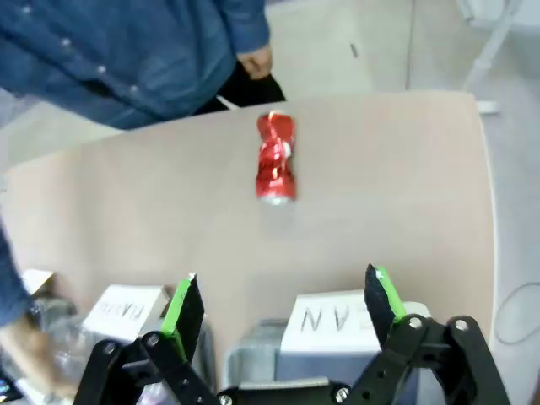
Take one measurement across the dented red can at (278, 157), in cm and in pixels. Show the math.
Real size ≈ 4.5 cm
Endpoints: (258, 157), (290, 157)
Apparent size = 290 - 258 = 32 px
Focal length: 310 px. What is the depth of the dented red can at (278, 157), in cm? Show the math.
Distance from the camera = focal length · real size / apparent size = 310 · 4.5 / 32 = 43.6 cm
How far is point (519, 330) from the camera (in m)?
0.98
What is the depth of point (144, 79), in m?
0.43
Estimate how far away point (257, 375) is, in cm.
39.9
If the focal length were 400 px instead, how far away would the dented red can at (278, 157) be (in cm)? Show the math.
Distance from the camera = focal length · real size / apparent size = 400 · 4.5 / 32 = 56.2 cm
